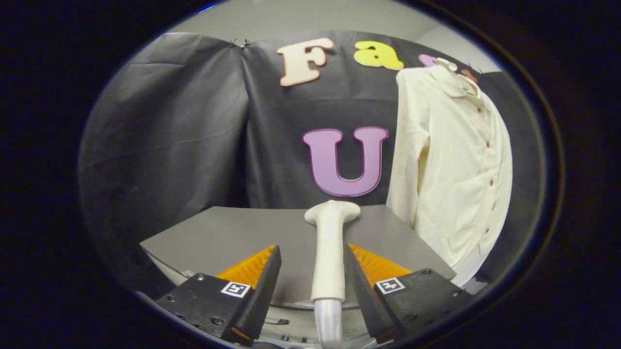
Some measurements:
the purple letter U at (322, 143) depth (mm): 569
